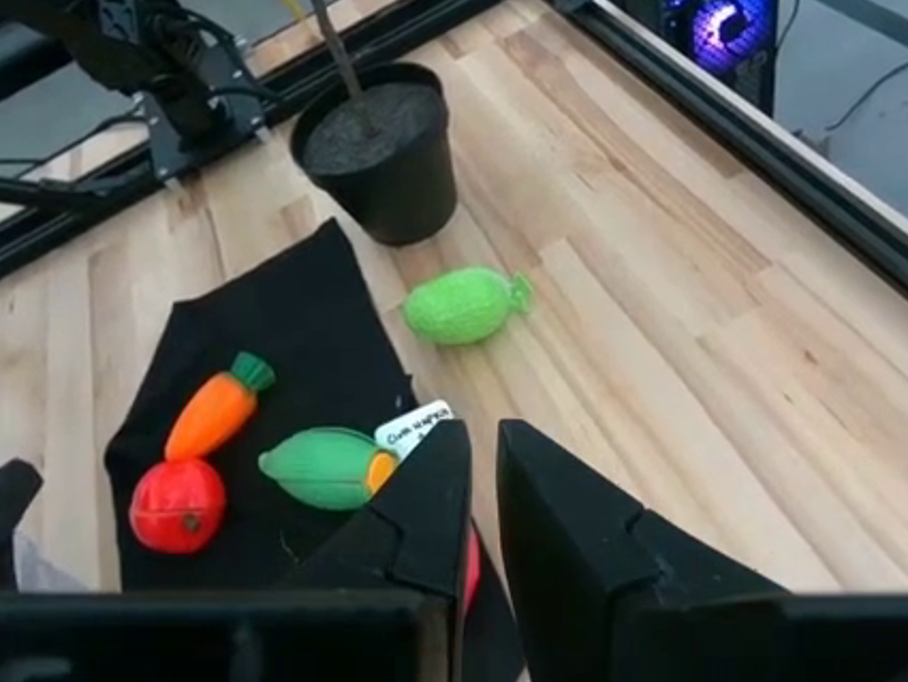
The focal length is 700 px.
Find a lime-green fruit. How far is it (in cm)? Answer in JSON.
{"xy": [460, 304], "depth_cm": 44.9}
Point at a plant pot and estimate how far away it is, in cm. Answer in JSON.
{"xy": [389, 182], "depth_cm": 48.6}
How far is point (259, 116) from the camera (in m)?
0.706
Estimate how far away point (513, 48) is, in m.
0.666
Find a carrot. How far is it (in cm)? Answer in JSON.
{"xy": [223, 405], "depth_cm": 47.7}
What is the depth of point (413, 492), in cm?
7.8
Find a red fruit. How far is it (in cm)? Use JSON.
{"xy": [180, 490], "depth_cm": 42.8}
